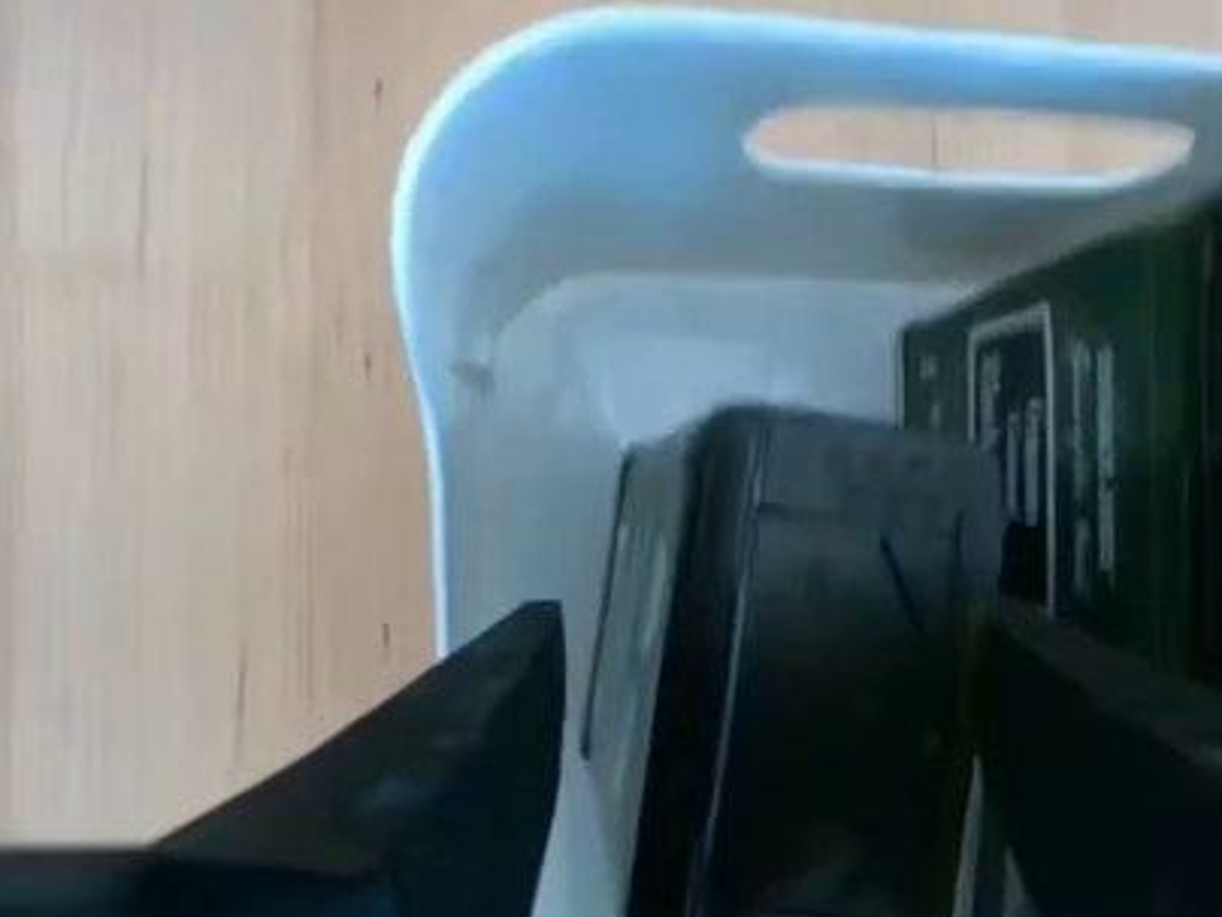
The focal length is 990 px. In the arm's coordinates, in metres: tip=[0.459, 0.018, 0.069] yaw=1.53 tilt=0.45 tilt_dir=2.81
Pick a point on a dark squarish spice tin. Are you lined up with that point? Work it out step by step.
Dark squarish spice tin: pixel (800, 673)
Where the gripper would land: (754, 660)
Gap right in the image ≈ 0.001 m
Gap up in the image ≈ 0.001 m
Image right, in the arm's axes = (cos(yaw), sin(yaw)) = (cos(1.53), sin(1.53)) = (0.041, 0.999)
Image up, in the arm's axes = (-sin(yaw), cos(yaw)) = (-0.999, 0.041)
Move = gap right * image right + gap up * image up = 0.001 * (0.041, 0.999) + 0.001 * (-0.999, 0.041) = (-0.001, 0.001) m
New position = tip + move = (0.459, 0.018) + (-0.001, 0.001) = (0.458, 0.019) m
Distance to move = sqrt((-0.001)^2 + 0.001^2) = 0.001 m
Lined up (within 0.02 m)? 0.001 < 0.02, so yes
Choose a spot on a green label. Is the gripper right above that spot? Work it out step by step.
Green label: pixel (1153, 446)
Where the gripper would land: (754, 660)
Gap right in the image ≈ 0.046 m
Gap up in the image ≈ 0.025 m
Image right, in the arm's axes = (cos(yaw), sin(yaw)) = (cos(1.53), sin(1.53)) = (0.041, 0.999)
Image up, in the arm's axes = (-sin(yaw), cos(yaw)) = (-0.999, 0.041)
Move = gap right * image right + gap up * image up = 0.046 * (0.041, 0.999) + 0.025 * (-0.999, 0.041) = (-0.023, 0.047) m
New position = tip + move = (0.459, 0.018) + (-0.023, 0.047) = (0.436, 0.065) m
Distance to move = sqrt((-0.023)^2 + 0.047^2) = 0.052 m
Lined up (within 0.02 m)? 0.052 >= 0.02, so no
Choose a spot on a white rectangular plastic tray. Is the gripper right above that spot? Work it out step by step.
White rectangular plastic tray: pixel (488, 158)
Where the gripper would land: (754, 660)
Gap right in the image ≈ -0.029 m
Gap up in the image ≈ 0.055 m
Image right, in the arm's axes = (cos(yaw), sin(yaw)) = (cos(1.53), sin(1.53)) = (0.041, 0.999)
Image up, in the arm's axes = (-sin(yaw), cos(yaw)) = (-0.999, 0.041)
Move = gap right * image right + gap up * image up = -0.029 * (0.041, 0.999) + 0.055 * (-0.999, 0.041) = (-0.056, -0.027) m
New position = tip + move = (0.459, 0.018) + (-0.056, -0.027) = (0.403, -0.009) m
Distance to move = sqrt((-0.056)^2 + (-0.027)^2) = 0.062 m
Lined up (within 0.02 m)? 0.062 >= 0.02, so no
